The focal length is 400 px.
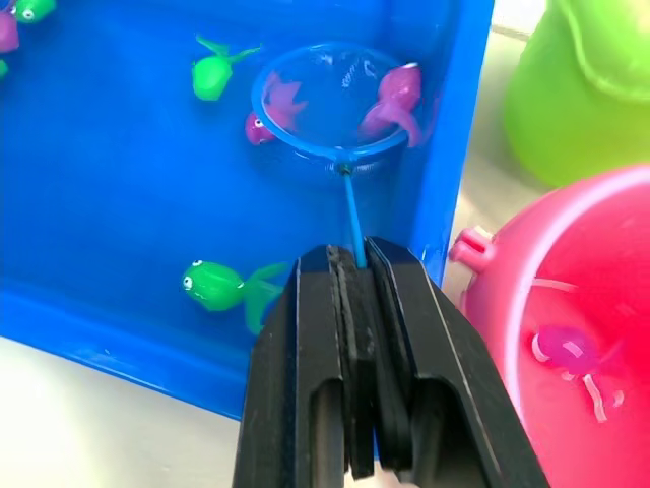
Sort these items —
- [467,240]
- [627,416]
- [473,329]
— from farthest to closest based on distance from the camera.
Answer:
[627,416]
[467,240]
[473,329]

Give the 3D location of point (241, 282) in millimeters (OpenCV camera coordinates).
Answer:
(-32, 15, 151)

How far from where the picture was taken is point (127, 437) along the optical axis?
15.7 cm

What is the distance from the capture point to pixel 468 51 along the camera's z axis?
13.5cm

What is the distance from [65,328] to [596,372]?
188 millimetres

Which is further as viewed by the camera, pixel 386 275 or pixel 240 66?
pixel 240 66

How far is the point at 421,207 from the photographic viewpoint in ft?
0.365

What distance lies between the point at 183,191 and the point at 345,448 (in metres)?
0.147

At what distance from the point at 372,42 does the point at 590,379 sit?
17.6 cm

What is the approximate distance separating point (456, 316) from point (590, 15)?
14.0 centimetres

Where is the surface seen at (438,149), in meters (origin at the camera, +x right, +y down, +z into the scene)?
(0.034, -0.027, 0.118)

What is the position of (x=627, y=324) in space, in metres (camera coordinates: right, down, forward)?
(0.121, 0.033, 0.157)

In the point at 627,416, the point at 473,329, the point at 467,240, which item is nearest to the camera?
the point at 473,329

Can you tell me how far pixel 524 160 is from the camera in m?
0.202

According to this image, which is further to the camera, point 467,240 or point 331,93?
point 331,93

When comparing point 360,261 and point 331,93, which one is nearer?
point 360,261

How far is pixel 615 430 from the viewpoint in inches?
6.00

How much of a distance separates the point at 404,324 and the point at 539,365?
130mm

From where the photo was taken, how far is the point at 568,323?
0.166m

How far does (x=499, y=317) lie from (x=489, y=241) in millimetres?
24

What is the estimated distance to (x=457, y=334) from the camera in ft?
0.203

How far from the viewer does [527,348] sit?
16.3cm

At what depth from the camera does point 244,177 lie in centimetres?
18.1
